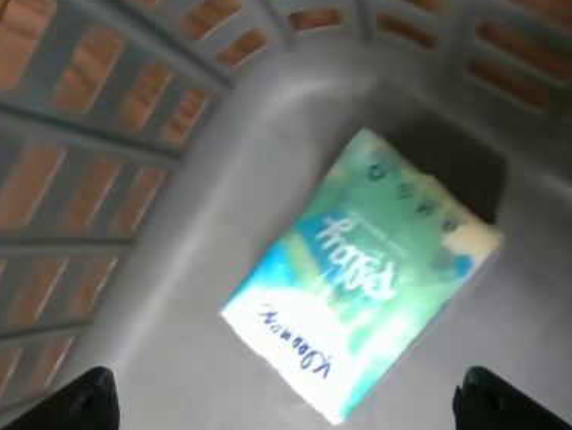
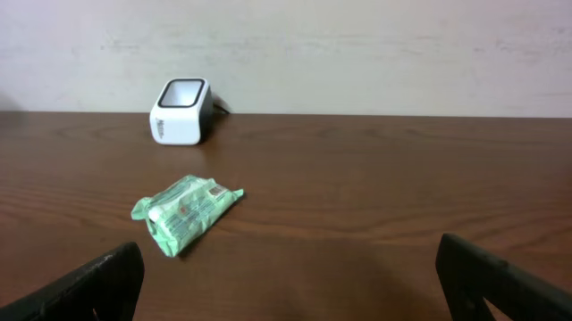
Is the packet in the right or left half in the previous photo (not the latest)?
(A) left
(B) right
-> (B)
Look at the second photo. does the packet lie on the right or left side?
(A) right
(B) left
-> (B)
